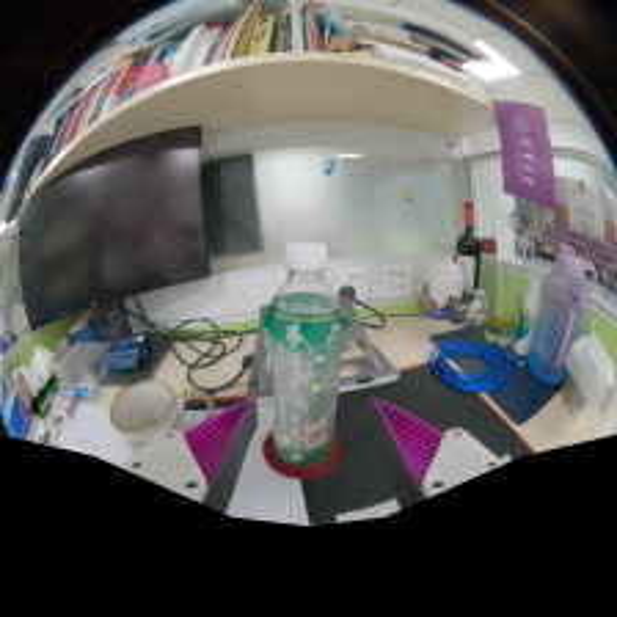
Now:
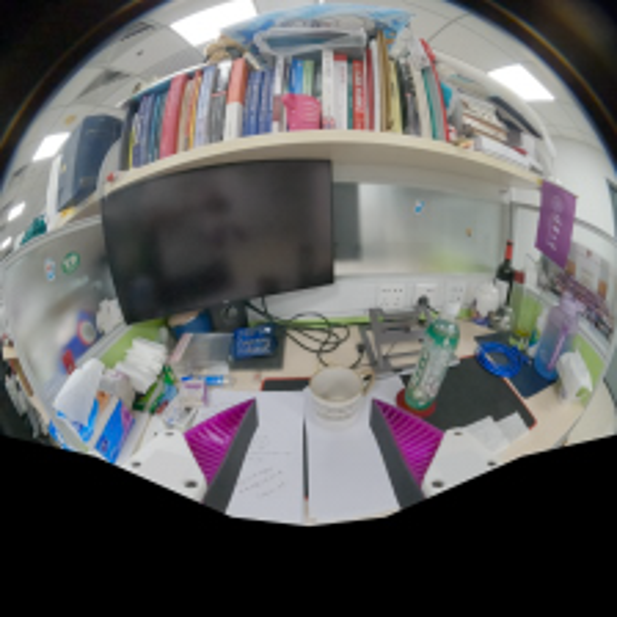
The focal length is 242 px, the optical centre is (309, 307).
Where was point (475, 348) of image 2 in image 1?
[430, 352]
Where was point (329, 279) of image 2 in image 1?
[205, 272]
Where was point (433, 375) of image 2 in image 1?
[297, 409]
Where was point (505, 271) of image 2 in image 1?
[468, 242]
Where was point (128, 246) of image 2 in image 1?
[29, 250]
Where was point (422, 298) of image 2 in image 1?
[345, 289]
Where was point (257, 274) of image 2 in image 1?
[119, 269]
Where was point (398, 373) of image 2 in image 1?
hidden
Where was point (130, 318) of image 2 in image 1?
[33, 323]
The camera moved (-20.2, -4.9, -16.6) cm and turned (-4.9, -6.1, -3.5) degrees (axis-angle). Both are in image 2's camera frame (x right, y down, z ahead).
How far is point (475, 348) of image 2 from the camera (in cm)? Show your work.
Same point in image 1: (430, 352)
Lens distortion: too large to triangulate
Depth by eye ≈ 54.9 cm
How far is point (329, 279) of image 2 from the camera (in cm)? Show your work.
Same point in image 1: (205, 272)
Lens distortion: too large to triangulate
Depth by eye ≈ 61.0 cm
